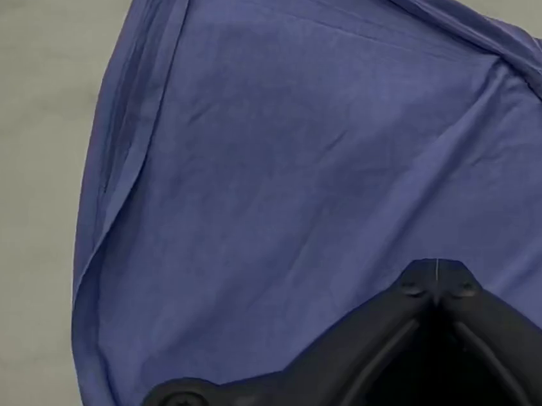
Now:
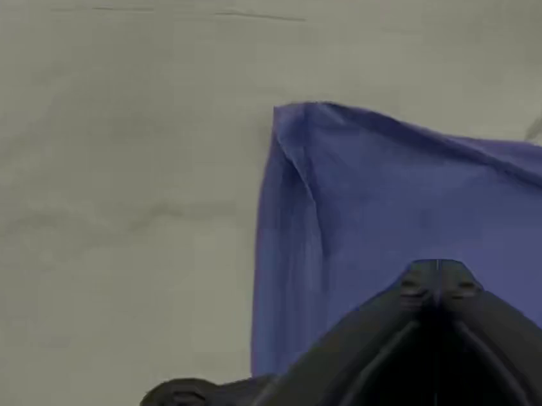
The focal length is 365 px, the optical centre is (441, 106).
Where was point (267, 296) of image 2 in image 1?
[132, 39]
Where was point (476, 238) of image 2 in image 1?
[325, 23]
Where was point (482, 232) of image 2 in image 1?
[331, 20]
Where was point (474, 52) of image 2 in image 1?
out of view
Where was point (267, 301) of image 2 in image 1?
[131, 43]
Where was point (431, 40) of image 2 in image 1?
out of view
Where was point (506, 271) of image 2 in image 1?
[347, 54]
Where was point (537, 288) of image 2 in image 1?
[375, 75]
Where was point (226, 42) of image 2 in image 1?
out of view
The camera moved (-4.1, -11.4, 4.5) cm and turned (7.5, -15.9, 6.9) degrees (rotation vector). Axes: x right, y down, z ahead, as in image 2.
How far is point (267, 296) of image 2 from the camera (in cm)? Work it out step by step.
In image 1: (132, 39)
Lens distortion: too large to triangulate
Depth ≈ 19.1 cm
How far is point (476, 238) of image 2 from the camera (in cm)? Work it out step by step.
In image 1: (325, 23)
Lens distortion: too large to triangulate
Depth ≈ 24.6 cm
